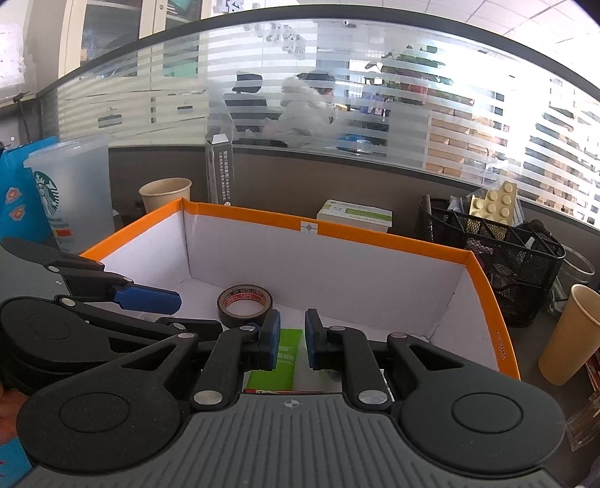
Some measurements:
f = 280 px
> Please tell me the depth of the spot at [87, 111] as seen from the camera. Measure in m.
The camera is 0.477 meters from the spot at [87, 111].
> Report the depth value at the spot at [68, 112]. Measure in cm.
It's about 50.2 centimeters away.
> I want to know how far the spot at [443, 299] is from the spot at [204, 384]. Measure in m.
They're about 0.228 meters apart.
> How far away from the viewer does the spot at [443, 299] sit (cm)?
It's roughly 22.3 centimeters from the lens.
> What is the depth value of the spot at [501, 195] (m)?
Around 0.290 meters.
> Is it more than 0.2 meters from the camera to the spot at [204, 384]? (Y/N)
N
